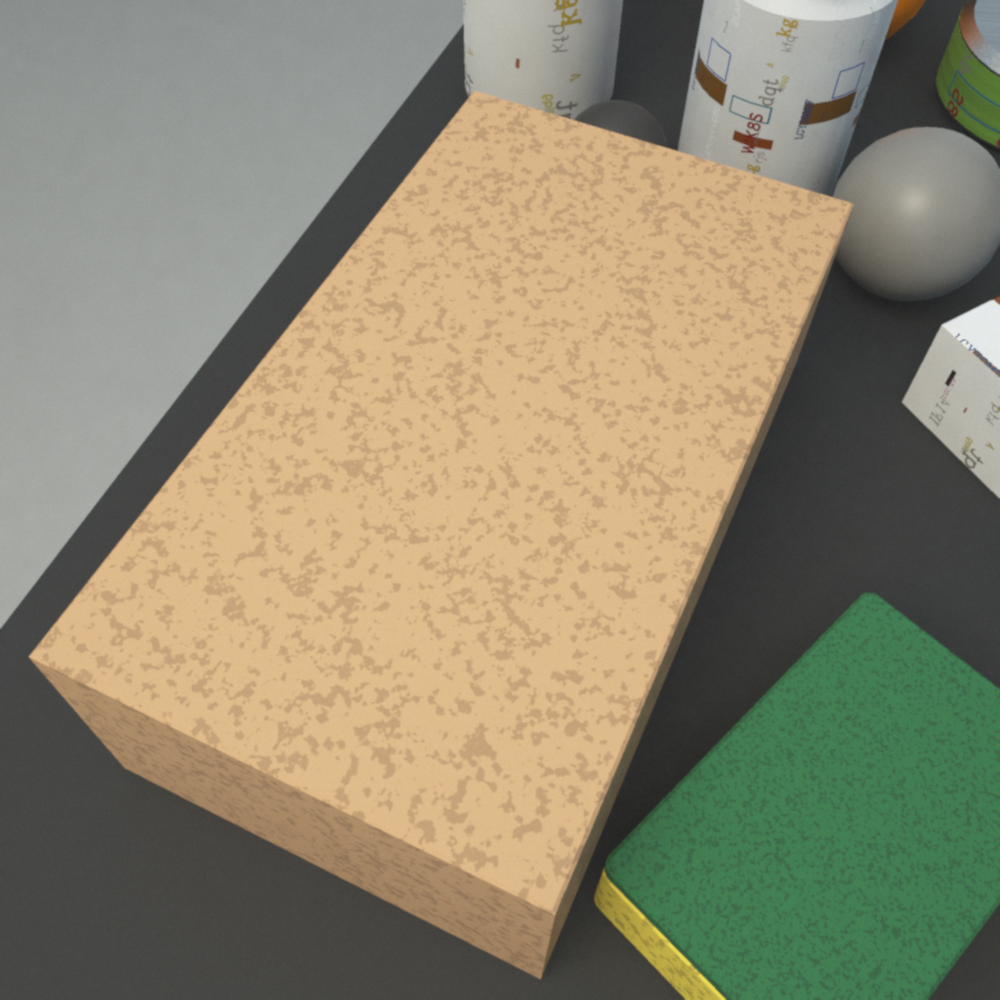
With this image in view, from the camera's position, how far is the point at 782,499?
32.6 cm

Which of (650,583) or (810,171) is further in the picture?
(810,171)

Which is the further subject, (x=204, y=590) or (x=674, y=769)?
(x=674, y=769)

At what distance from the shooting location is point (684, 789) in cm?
24.0

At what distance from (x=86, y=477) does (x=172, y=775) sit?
4.004 ft

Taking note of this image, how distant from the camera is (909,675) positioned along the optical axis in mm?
256

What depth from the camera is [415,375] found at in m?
0.261

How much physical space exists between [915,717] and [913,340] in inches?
6.35

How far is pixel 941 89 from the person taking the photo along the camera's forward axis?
1.403ft

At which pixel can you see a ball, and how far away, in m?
(919, 214), 0.329 m

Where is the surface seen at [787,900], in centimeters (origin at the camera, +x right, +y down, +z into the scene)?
(6.2, 8.6, 22.6)

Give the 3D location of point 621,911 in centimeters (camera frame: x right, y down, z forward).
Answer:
(2.8, 9.5, 24.2)

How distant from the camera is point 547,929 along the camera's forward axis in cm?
20.4

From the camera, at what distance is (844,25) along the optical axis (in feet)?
1.042

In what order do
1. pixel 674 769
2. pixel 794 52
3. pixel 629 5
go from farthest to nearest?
pixel 629 5 > pixel 794 52 > pixel 674 769

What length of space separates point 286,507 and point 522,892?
0.100 metres

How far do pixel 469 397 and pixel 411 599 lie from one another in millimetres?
57

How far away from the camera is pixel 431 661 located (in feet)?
0.716
